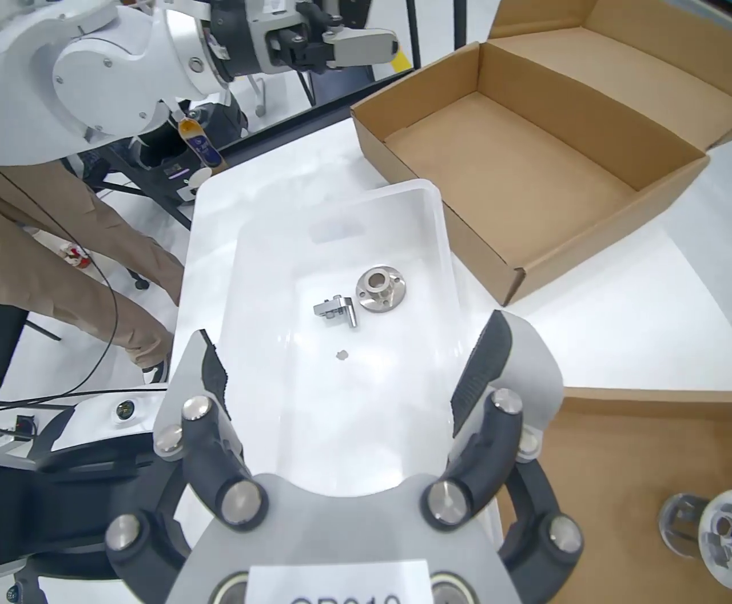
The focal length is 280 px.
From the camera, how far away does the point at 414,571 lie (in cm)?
4.5

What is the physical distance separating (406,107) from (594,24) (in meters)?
0.299

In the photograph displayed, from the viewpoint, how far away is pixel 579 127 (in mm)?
297

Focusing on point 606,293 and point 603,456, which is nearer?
point 603,456

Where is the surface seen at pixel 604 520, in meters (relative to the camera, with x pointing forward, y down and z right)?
(0.182, 0.164, 0.180)

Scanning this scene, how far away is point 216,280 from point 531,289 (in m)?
0.390

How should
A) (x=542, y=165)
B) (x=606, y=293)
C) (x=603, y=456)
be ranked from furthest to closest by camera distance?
(x=542, y=165)
(x=606, y=293)
(x=603, y=456)

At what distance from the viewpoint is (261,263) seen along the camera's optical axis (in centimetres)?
30.2

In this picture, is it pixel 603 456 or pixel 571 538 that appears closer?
pixel 571 538

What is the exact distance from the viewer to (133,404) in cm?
59.8

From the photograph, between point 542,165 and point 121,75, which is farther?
point 542,165

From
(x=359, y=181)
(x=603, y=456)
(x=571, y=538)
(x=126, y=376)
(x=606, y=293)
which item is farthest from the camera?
(x=126, y=376)

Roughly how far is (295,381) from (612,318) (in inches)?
12.32

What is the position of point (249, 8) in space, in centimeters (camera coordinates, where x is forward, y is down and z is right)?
(19.8, -22.9, -8.8)

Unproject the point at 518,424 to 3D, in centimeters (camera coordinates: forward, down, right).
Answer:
(7.0, 3.3, 4.2)

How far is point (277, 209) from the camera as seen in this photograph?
16.38 inches

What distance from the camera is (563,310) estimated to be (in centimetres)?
24.9

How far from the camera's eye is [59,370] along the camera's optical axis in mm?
1168

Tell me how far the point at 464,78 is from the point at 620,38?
224 mm

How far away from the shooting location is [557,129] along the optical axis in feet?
1.055

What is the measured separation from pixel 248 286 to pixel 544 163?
375 mm

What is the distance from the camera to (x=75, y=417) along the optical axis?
61.3 cm

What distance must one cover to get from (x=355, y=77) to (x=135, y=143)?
3.192 ft
